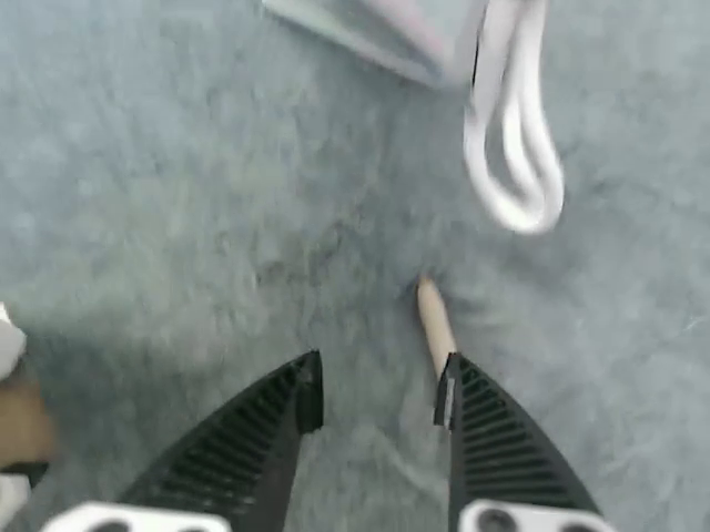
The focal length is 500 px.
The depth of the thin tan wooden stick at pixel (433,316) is 0.212 m.
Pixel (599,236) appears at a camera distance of 0.240 m.
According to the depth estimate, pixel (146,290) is 0.207 m from the camera.
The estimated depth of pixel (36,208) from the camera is 0.212 m.
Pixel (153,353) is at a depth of 0.200 m.
